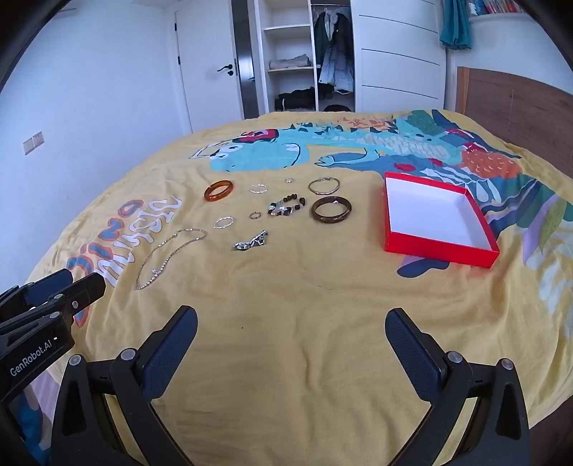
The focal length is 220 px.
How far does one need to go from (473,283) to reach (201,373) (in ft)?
1.234

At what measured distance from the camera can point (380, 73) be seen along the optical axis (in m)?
1.132

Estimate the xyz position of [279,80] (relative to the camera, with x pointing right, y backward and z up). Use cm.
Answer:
(-10.5, -152.4, 140.6)

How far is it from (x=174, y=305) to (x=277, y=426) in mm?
196

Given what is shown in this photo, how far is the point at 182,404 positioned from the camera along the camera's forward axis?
0.164 meters

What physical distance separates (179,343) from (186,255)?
0.937 feet

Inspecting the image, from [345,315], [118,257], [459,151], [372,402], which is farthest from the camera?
[459,151]

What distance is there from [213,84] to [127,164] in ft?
3.548

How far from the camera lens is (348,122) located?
38.98 inches

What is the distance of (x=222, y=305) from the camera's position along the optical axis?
0.259 metres

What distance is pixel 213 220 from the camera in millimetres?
412

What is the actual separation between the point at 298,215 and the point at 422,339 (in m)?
0.342

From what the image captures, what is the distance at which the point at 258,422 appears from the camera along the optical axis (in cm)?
15.6

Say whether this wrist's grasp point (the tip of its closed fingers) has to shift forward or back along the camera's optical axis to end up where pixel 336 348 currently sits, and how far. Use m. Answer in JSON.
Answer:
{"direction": "forward", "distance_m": 0.082}

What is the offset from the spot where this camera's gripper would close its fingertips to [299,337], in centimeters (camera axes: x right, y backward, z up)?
(0.8, -9.7, -6.5)

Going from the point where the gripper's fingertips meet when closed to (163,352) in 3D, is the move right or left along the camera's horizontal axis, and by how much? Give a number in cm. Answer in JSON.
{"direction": "left", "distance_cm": 4.9}

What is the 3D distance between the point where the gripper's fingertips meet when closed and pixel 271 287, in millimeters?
153

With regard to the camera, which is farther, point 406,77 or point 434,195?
point 406,77

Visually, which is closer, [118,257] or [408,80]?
[118,257]

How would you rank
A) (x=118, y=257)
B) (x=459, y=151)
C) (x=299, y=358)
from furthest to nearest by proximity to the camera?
(x=459, y=151) > (x=118, y=257) > (x=299, y=358)

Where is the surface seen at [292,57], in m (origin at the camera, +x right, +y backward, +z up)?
(0.006, -1.489, 1.702)

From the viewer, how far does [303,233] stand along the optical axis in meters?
0.359

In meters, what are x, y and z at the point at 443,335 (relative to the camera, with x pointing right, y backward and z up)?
(0.174, -0.194, -0.104)

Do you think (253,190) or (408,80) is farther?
(408,80)

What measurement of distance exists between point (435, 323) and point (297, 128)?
2.800ft

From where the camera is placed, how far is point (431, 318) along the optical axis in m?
0.216

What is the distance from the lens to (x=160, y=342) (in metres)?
0.067
